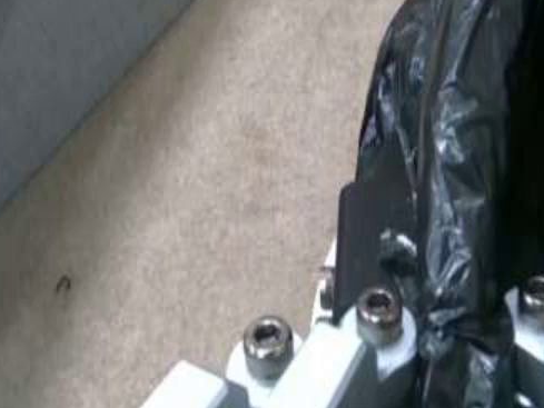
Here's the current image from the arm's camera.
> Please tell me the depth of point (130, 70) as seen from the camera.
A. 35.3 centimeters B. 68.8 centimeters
B
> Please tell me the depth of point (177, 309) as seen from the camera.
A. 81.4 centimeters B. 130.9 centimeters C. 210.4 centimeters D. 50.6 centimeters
D
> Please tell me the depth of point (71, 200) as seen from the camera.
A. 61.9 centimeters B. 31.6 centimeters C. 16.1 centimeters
A
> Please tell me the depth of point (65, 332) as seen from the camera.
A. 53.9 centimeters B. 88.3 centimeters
A
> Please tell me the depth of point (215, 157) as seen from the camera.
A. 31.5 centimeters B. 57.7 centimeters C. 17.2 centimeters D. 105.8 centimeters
B
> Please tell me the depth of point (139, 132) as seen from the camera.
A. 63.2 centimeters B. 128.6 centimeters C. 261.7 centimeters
A
